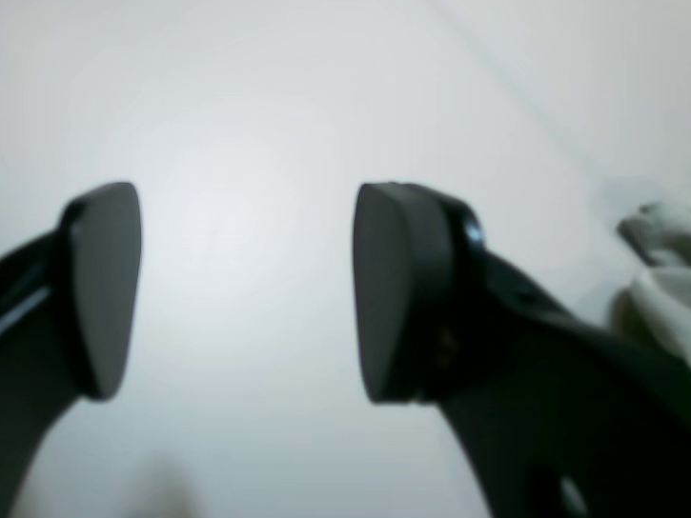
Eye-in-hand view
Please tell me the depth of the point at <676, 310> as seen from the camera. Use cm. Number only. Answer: 27.3
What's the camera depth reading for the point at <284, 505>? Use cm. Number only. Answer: 19.5
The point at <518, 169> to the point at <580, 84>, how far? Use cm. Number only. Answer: 10.7
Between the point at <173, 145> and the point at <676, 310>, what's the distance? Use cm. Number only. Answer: 24.9
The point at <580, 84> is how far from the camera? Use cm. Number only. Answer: 38.0
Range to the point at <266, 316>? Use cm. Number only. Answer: 22.2
